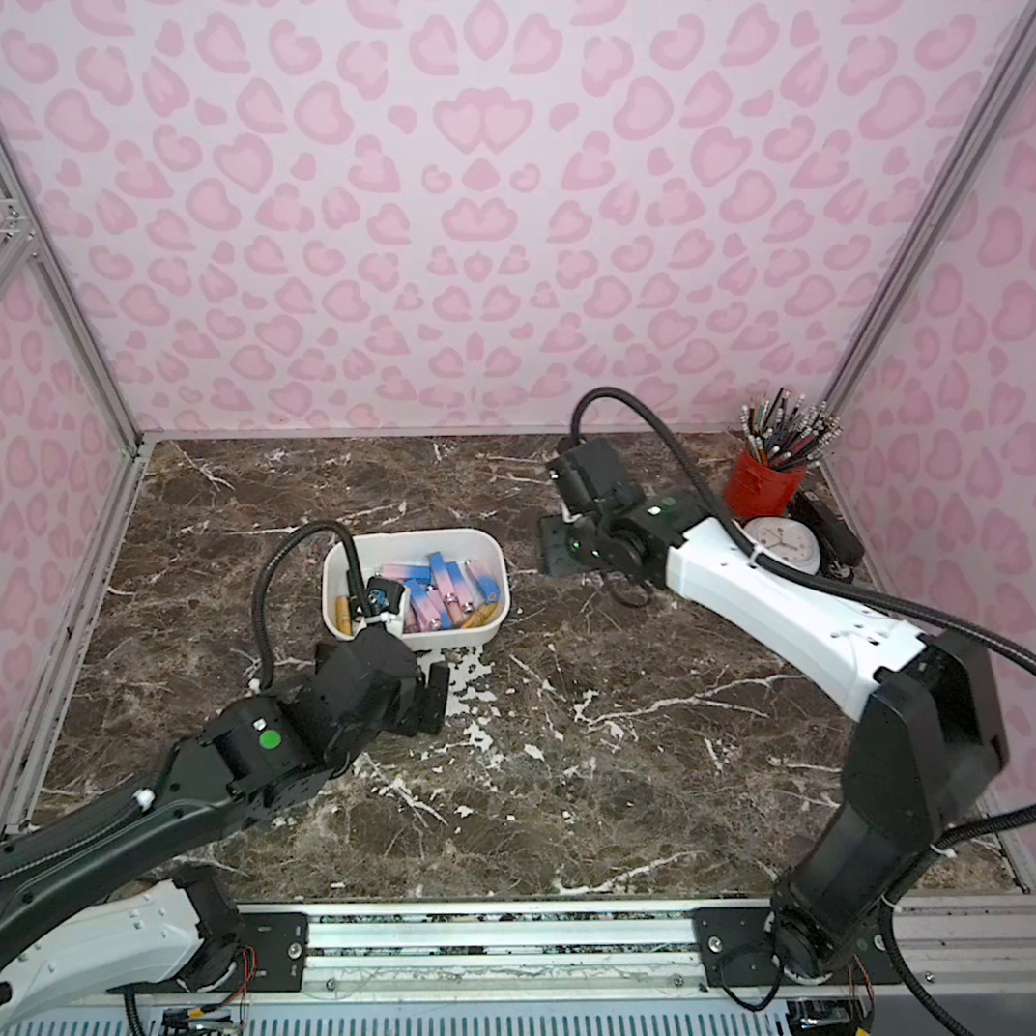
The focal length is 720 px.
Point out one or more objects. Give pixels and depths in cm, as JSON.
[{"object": "red pen holder cup", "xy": [754, 490], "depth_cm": 105.5}, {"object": "aluminium base rail", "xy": [943, 950], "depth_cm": 76.1}, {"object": "bundle of pens", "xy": [783, 432], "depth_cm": 104.7}, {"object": "black object behind clock", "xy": [838, 544], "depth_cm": 103.1}]
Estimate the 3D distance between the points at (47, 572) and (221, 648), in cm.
29.5
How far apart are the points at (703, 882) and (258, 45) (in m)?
1.069
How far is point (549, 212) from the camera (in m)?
0.993
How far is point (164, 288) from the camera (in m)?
1.061
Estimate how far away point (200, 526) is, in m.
1.119
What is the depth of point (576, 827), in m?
0.835
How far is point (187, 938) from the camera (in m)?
0.616
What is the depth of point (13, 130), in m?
0.891
